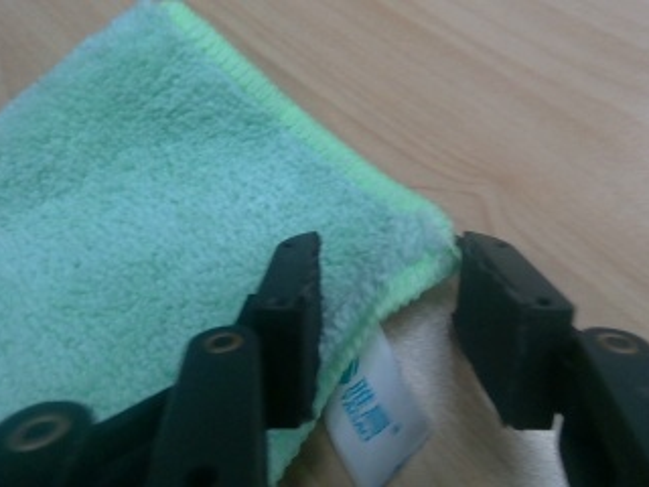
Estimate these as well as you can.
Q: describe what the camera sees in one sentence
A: A black two-fingered gripper is positioned around the corner of a light green cloth with a white tag, lying on a light wood-grain surface.
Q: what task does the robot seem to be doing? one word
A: Grasping
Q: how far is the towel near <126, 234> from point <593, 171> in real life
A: 4.9 inches
